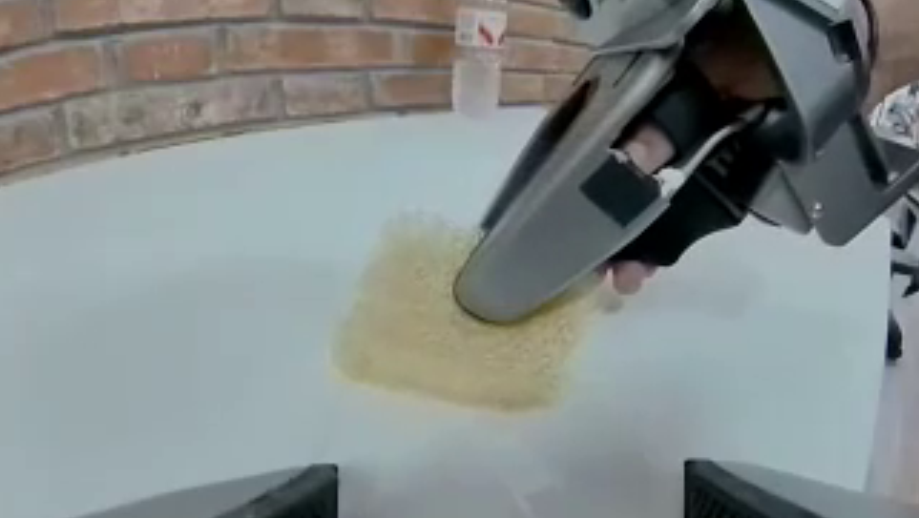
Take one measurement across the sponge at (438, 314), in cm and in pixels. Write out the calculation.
Real span ~ 8.2 cm
Endpoints: (361, 286), (568, 361)
Span in the image = sqrt((568 - 361)**2 + (361 - 286)**2) = 220 px
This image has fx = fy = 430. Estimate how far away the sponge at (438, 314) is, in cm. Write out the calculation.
Depth = focal length * real span / span in the image = 430 * 8.2 / 220 = 16.0 cm
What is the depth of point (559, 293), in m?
0.154
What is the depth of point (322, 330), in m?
0.175
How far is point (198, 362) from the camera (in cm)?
14.6
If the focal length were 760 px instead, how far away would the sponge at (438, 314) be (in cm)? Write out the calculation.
Depth = focal length * real span / span in the image = 760 * 8.2 / 220 = 28.3 cm
